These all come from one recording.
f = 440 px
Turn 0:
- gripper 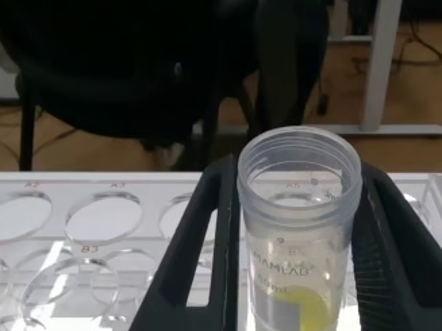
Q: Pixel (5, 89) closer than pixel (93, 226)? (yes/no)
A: no
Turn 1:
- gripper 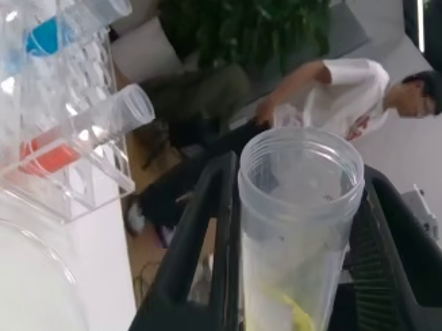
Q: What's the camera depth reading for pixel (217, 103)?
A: 283.5 cm
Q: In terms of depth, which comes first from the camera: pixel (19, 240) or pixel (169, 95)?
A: pixel (19, 240)
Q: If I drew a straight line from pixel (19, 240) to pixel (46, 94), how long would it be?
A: 15.3 cm
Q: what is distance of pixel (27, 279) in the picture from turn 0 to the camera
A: 23.3 cm
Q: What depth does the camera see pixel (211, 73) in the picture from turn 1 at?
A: 270.6 cm
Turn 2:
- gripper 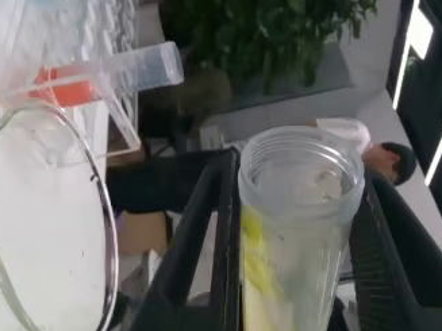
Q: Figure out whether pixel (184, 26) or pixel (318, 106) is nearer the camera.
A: pixel (184, 26)
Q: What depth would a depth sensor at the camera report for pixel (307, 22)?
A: 307.4 cm
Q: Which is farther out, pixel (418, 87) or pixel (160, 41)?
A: pixel (418, 87)
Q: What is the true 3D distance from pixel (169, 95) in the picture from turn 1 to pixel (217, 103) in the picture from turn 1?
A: 32.0 cm
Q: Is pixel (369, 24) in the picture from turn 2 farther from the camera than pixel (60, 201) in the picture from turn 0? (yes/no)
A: yes
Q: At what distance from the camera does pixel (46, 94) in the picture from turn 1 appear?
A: 42.1 cm
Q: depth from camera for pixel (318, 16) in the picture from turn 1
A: 307.5 cm
